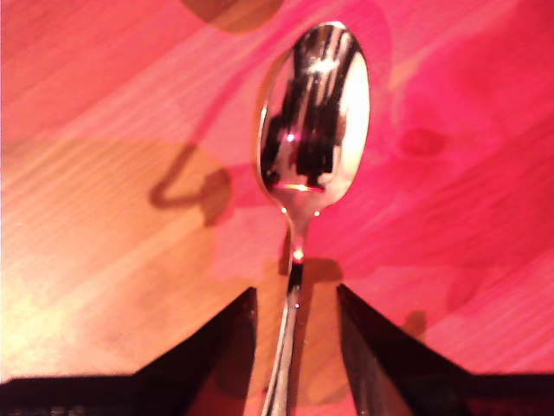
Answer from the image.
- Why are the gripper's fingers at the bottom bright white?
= They aren't; they look black.
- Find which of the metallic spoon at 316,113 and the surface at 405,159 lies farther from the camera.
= surface at 405,159
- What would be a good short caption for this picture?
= Shiny spoon under colorful light
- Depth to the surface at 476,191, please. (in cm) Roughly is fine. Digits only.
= 16
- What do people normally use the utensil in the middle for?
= Eating or stirring food
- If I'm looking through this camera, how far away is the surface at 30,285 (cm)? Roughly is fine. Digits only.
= 15
